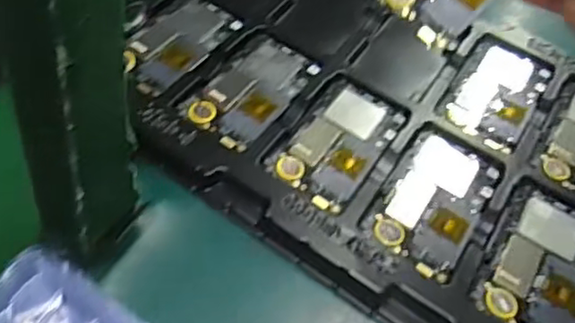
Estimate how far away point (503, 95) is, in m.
0.55
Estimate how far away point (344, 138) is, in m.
0.49
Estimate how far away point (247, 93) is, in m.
0.52
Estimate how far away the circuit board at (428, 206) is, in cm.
46.8
